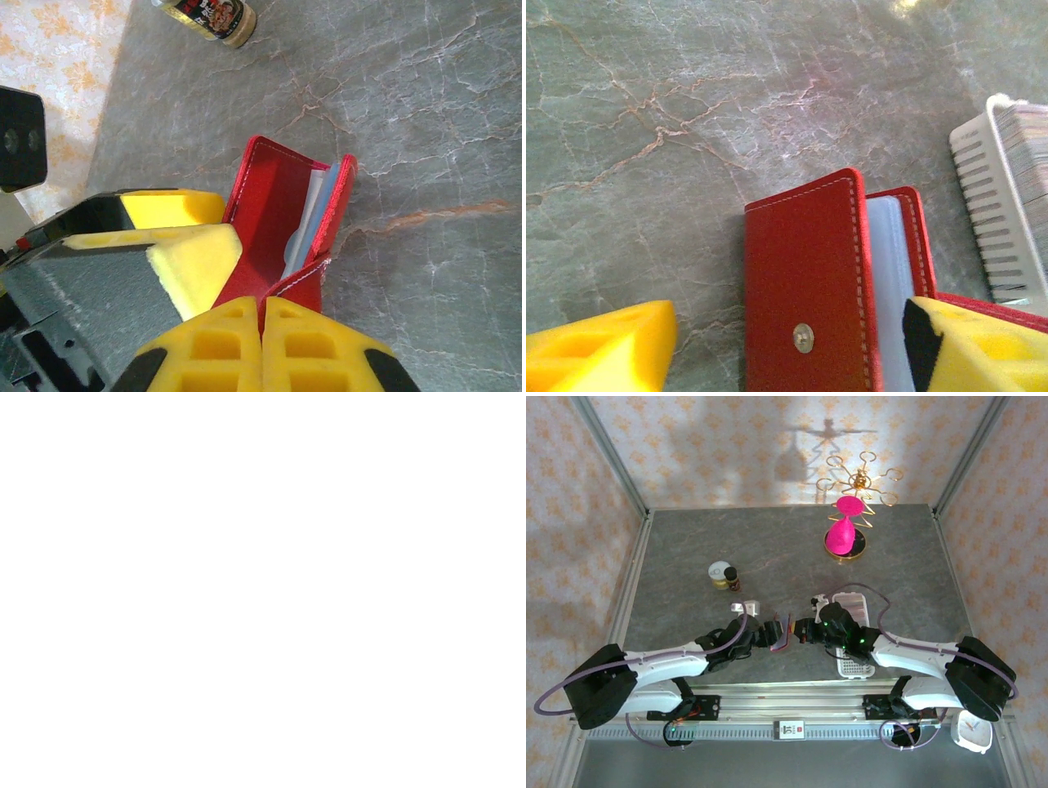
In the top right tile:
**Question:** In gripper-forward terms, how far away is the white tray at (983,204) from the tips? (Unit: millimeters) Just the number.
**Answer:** 147

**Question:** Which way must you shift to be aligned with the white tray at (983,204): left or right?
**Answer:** right

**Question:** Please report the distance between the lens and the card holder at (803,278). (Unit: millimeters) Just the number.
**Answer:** 112

